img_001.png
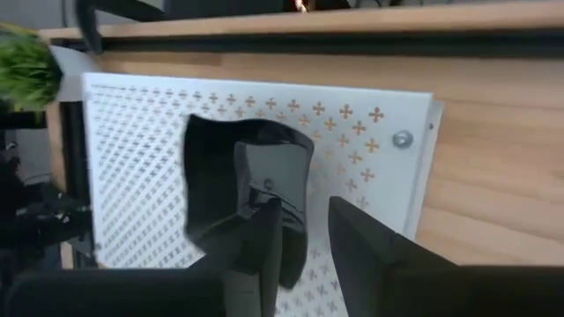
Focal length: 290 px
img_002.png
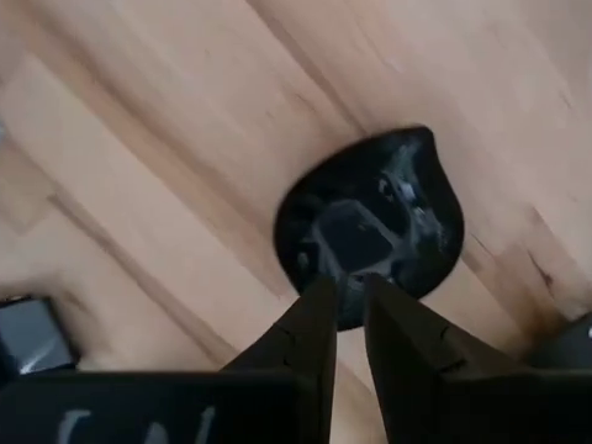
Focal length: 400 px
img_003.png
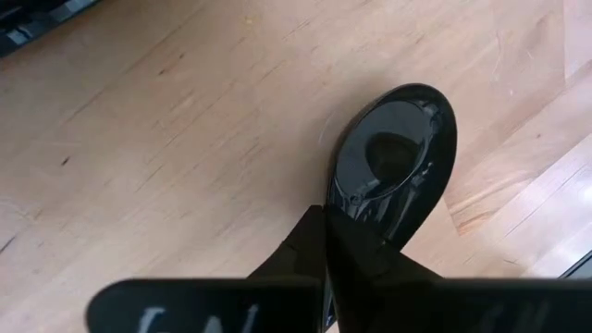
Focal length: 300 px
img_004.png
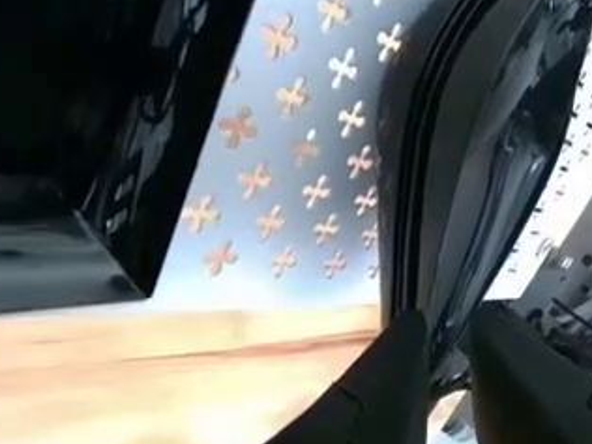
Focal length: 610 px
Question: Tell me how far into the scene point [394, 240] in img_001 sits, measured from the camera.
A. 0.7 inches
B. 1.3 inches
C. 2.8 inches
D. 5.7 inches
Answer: C.

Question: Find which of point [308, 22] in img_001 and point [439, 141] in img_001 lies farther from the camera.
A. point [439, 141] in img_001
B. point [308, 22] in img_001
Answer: B.

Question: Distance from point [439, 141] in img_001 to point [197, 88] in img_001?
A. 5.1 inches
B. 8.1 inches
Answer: B.

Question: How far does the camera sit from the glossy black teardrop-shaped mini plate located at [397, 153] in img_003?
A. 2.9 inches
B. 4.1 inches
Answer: B.

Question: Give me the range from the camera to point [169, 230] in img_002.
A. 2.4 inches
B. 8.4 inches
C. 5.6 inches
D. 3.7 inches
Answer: B.

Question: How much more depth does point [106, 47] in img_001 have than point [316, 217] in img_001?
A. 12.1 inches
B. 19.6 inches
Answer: A.

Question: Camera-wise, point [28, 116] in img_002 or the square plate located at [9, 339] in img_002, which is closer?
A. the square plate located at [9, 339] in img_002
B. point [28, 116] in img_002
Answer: B.

